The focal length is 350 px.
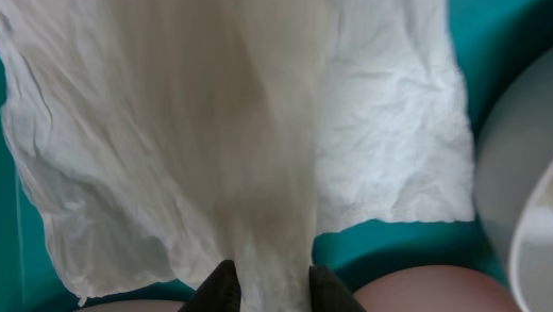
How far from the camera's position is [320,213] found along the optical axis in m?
0.143

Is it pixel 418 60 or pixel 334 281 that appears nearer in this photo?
pixel 334 281

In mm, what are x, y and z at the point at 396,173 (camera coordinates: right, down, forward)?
(45, 6, 130)

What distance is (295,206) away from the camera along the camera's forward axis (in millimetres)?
134

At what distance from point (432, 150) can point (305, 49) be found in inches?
2.25

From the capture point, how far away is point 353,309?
2.62 inches

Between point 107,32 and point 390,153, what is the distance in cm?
10.4

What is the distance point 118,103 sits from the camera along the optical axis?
0.387 feet

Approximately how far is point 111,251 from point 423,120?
12.6 centimetres

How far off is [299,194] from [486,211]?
65 mm

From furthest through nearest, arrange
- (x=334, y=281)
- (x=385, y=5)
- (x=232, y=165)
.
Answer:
(x=232, y=165)
(x=385, y=5)
(x=334, y=281)

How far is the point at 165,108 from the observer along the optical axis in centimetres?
11.9

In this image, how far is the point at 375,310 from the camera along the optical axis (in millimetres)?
143

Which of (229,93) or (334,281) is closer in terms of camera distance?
(334,281)

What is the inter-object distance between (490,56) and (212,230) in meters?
0.117

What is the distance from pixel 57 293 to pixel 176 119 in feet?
0.380

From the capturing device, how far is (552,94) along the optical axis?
95 mm

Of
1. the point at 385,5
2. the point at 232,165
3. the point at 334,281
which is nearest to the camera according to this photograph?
the point at 334,281

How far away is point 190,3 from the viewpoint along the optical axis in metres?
0.105

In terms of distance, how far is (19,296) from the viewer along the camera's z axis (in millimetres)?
165

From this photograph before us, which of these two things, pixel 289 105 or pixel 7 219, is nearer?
pixel 289 105

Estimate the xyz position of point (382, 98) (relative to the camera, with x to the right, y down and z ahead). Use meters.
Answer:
(0.036, -0.020, 0.118)

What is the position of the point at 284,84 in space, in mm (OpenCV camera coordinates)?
(3, -24, 115)
